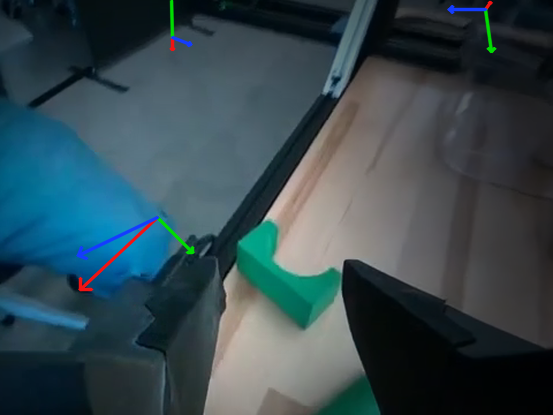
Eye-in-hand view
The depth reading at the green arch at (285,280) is 0.216 meters.
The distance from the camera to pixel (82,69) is 2.038 meters.
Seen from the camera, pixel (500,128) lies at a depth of 0.381 meters.
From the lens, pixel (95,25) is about 1.990 meters away.
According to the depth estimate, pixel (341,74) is 0.406 meters from the camera.
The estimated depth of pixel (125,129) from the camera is 1.680 meters.
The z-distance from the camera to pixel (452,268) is 0.265 meters.
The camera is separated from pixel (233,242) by 0.264 meters.
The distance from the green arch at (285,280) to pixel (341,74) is 0.271 meters.
